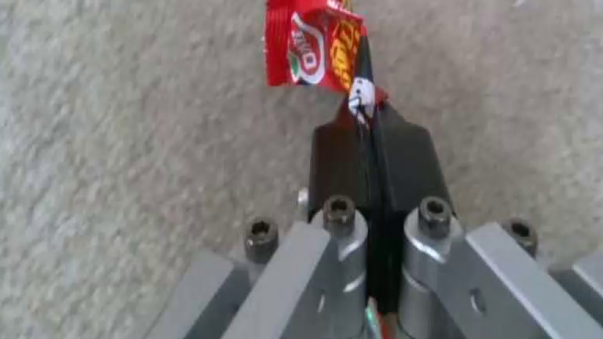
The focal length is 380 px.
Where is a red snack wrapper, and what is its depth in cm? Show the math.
Location: (312, 30)
Edges: (267, 4), (355, 13)
Span in the image = sqrt((355 - 267)^2 + (13 - 4)^2) = 88 px
Actual span ≈ 2.9 cm
Depth = focal length * actual span / span in the image = 380 * 2.9 / 88 = 12.5 cm
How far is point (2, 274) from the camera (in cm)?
12.0
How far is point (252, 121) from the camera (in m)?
0.14
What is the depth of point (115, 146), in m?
0.13
